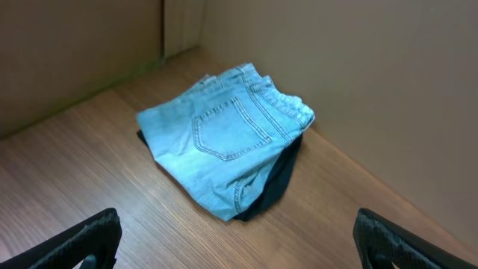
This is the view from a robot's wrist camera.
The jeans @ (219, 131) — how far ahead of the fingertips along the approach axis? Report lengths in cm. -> About 36.8 cm, forward only.
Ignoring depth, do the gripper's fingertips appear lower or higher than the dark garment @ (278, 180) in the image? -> The gripper's fingertips are lower in the image.
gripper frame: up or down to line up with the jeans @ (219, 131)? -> In gripper coordinates, pointing straight at the jeans @ (219, 131) requires the gripper to move down.
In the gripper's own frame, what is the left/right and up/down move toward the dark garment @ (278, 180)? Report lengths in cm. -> It's 7.5 cm to the right and 21.3 cm down in the gripper's frame.
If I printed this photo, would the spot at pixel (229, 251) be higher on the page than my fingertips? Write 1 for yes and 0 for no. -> 0.
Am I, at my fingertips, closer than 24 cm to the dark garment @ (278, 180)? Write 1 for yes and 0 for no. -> 0
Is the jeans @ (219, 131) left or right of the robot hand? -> Left.
